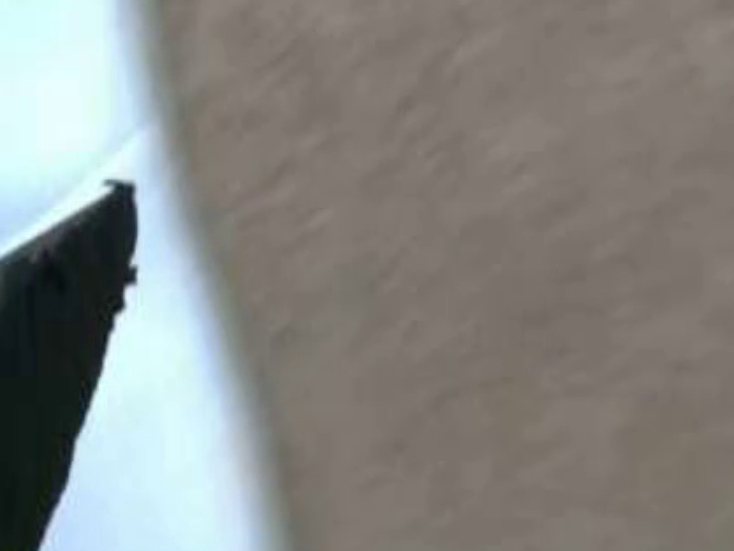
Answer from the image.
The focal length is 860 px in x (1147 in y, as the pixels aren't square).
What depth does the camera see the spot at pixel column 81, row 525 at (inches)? 8.9
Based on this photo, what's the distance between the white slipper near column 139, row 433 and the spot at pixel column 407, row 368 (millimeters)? 77
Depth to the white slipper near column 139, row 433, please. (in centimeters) 23.7
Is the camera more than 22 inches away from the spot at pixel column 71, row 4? No
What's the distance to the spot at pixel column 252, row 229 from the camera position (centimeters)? 26.4
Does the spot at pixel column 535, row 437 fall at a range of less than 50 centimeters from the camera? Yes
